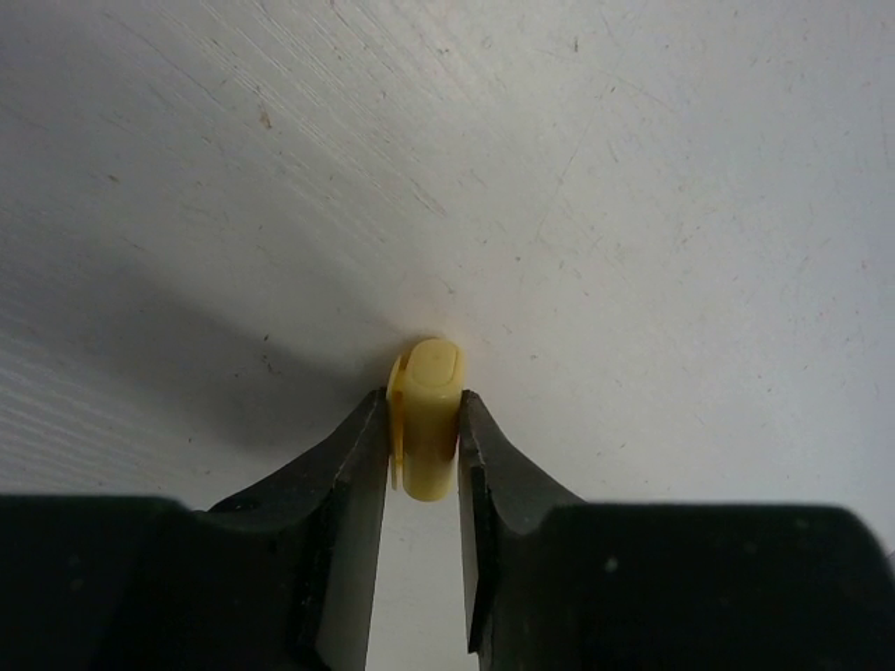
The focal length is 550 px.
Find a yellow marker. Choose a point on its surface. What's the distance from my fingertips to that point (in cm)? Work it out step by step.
Where the fingertips would meet: pixel (424, 405), depth: about 14.9 cm
Yellow marker: pixel (427, 373), depth: about 12.8 cm
Forward = object depth - fingertip depth = 12.8 - 14.9 = -2.1 cm
Right of the fingertips: about 0.1 cm
Down from the fingertips: about -1.0 cm
Straight-line distance = sqrt(forward^2 + right^2 + down^2) = sqrt((-2.1)^2 + 0.1^2 + (-1.0)^2) = 2.3 cm
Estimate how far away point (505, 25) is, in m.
0.10
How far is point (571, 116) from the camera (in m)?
0.12
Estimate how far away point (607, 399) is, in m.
0.19
